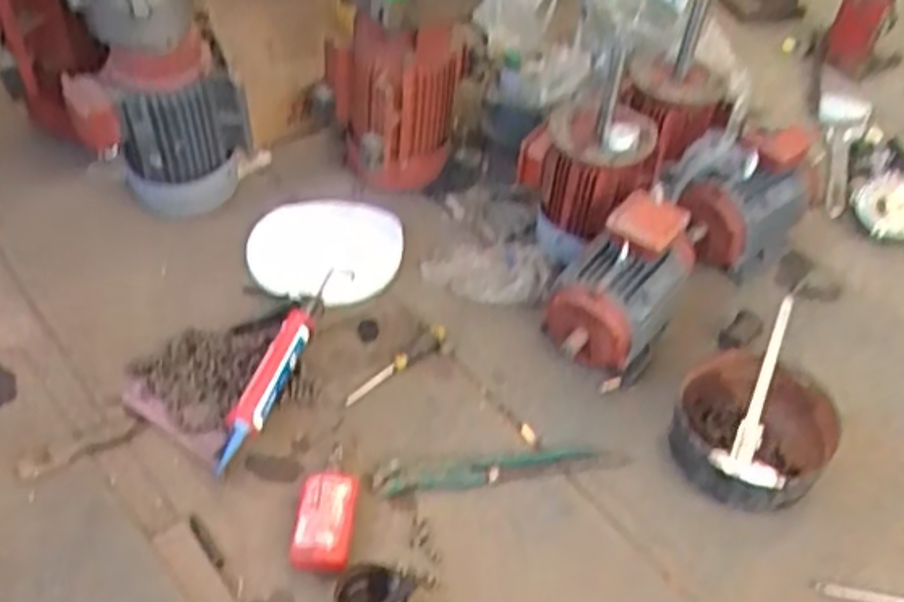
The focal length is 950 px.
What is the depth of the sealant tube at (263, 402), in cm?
152.4
